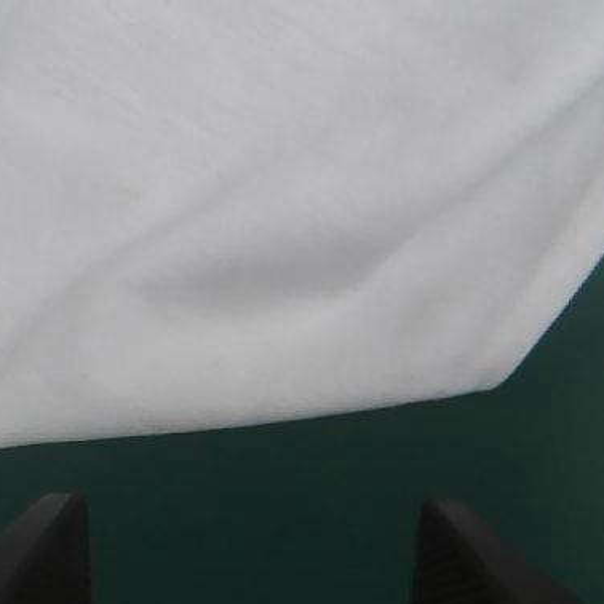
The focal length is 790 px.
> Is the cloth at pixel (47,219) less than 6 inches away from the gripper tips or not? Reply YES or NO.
YES
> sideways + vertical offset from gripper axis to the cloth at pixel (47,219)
left: 2.0 inches and up: 1.3 inches
